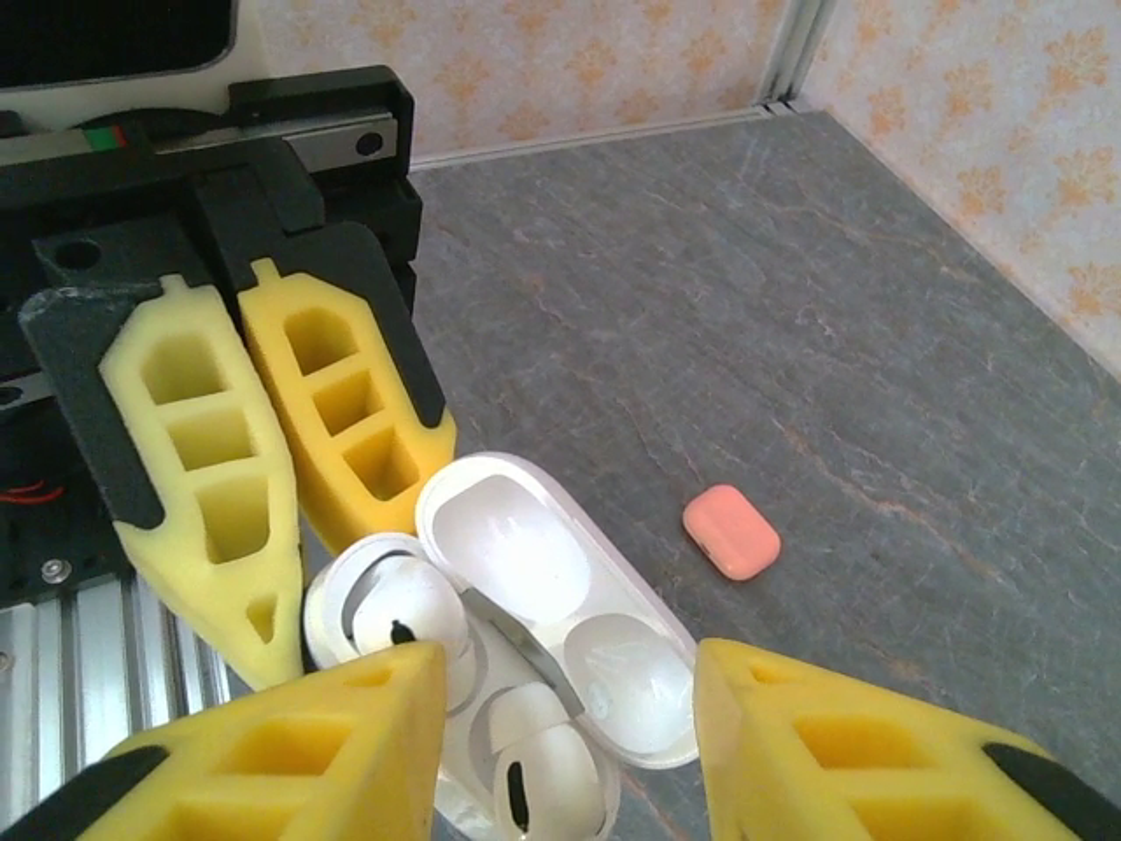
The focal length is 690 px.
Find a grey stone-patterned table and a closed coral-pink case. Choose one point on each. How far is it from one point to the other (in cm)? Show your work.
Grey stone-patterned table: at (911, 316), depth ≈ 59.2 cm
Closed coral-pink case: at (731, 531), depth ≈ 42.5 cm
Difference in the image plane ≈ 25.3 cm
Depth difference = 59.2 - 42.5 = 16.7 cm
Total distance = √(difference in the image plane² + depth difference²) = √(25.3² + 16.7²) = 30.3 cm
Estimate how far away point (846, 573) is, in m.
0.437
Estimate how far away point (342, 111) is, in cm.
13.8
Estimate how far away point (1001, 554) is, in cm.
45.9
